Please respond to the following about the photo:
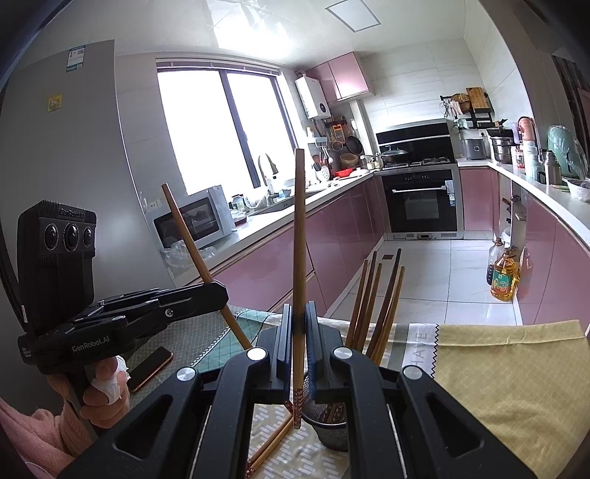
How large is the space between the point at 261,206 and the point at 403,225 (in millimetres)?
1520

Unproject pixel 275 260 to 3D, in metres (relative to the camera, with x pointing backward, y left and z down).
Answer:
(-1.080, 0.100, 0.027)

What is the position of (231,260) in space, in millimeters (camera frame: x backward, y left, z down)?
(-880, 257, 23)

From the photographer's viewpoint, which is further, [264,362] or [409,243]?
[409,243]

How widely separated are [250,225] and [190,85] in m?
1.31

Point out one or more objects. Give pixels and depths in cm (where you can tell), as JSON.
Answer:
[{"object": "phone", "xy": [149, 368], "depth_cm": 39.5}, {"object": "mesh holder", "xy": [329, 431]}]

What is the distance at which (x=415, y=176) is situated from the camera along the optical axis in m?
1.89

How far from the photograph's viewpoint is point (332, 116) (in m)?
2.45

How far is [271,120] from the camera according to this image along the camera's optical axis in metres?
2.01

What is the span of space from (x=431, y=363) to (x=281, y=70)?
2.73 metres

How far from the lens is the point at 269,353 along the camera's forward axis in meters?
0.08

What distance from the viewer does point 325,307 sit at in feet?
4.75

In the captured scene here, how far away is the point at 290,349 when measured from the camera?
8.6 centimetres

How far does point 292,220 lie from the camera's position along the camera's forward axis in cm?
118.3

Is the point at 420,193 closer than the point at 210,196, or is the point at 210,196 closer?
the point at 210,196

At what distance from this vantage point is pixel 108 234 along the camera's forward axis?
0.45 meters

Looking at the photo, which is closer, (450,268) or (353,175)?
(450,268)

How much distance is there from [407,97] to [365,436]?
9.604 feet
